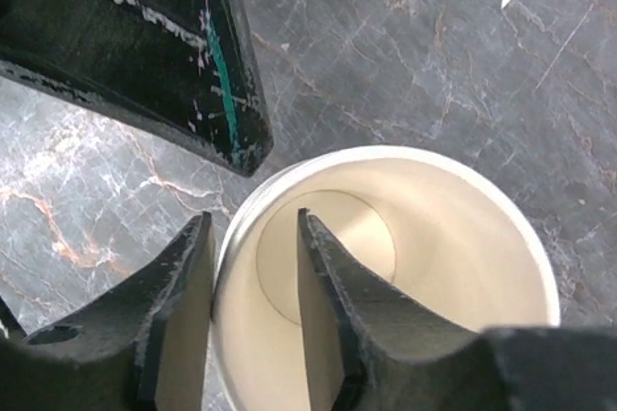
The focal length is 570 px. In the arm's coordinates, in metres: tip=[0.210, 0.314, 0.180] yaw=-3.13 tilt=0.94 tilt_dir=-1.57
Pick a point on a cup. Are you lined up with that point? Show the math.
Cup: at (425, 220)
Where the gripper would land, going straight down: (253, 208)
Error right in the picture ≈ 0.053 m
Error up in the picture ≈ 0.000 m
Picture right, in the arm's axes = (cos(yaw), sin(yaw)) = (cos(-3.13), sin(-3.13)) = (-1.000, -0.012)
Picture up, in the arm's axes = (-sin(yaw), cos(yaw)) = (0.012, -1.000)
Move = error right × picture right + error up × picture up = 0.053 × (-1.000, -0.012) + 0.000 × (0.012, -1.000) = (-0.053, -0.001) m
Target = tip + move = (0.210, 0.314) + (-0.053, -0.001) = (0.157, 0.313) m
Length of the move = √((-0.053)² + (-0.001)²) = 0.053 m
Lined up (within 0.02 m)? 0.053 ≥ 0.02, so no
